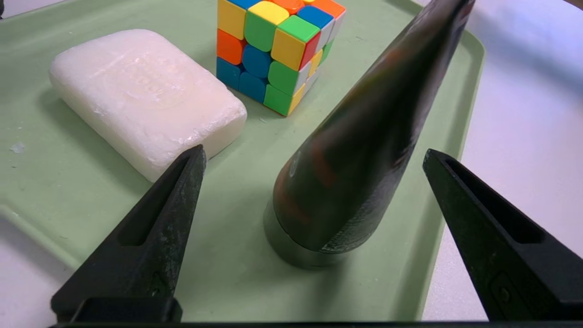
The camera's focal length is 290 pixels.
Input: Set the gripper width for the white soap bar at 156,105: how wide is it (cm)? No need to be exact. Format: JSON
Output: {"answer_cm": 8}
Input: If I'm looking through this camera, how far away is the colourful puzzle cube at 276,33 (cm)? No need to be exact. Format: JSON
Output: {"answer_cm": 15}
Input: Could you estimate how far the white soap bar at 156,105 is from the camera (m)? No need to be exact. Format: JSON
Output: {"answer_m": 0.14}
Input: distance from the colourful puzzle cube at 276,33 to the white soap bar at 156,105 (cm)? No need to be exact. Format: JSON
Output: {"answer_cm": 7}
